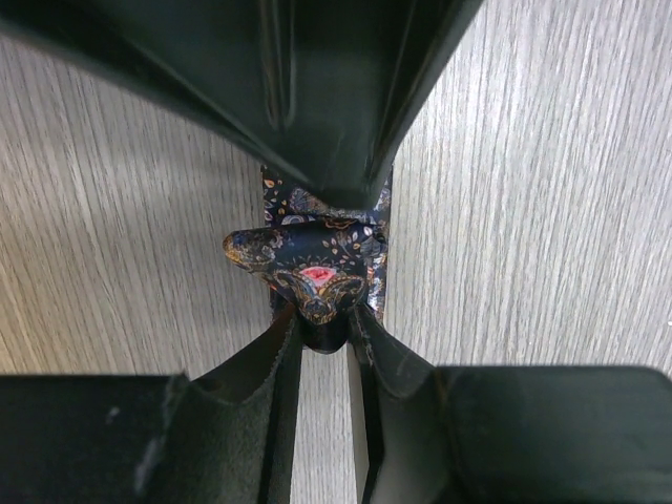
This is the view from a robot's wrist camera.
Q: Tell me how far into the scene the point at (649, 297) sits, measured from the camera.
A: 16.3 cm.
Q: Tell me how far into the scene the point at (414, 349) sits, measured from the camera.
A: 16.7 cm.
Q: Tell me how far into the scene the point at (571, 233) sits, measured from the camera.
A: 15.1 cm.
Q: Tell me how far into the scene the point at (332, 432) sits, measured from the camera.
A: 18.0 cm.
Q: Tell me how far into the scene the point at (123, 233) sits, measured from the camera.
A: 14.3 cm.
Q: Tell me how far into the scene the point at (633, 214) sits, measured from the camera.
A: 14.9 cm.
